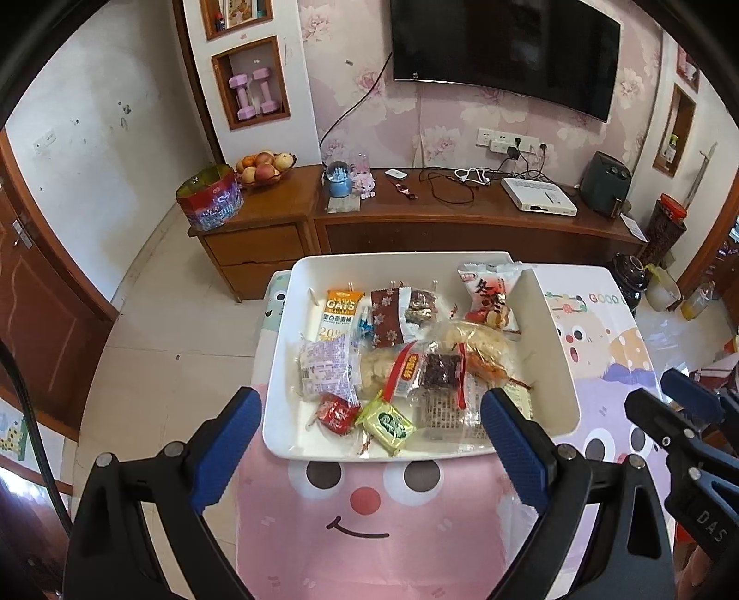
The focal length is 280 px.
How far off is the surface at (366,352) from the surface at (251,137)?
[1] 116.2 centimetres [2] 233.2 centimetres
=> [1]
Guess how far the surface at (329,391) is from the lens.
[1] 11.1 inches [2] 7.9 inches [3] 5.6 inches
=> [1]
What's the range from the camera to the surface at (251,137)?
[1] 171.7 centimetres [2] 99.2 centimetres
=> [2]
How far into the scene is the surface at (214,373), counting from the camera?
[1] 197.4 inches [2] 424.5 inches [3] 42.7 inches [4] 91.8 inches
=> [3]
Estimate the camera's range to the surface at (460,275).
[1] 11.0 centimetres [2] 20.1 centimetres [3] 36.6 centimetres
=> [3]
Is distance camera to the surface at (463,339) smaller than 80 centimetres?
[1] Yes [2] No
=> [1]
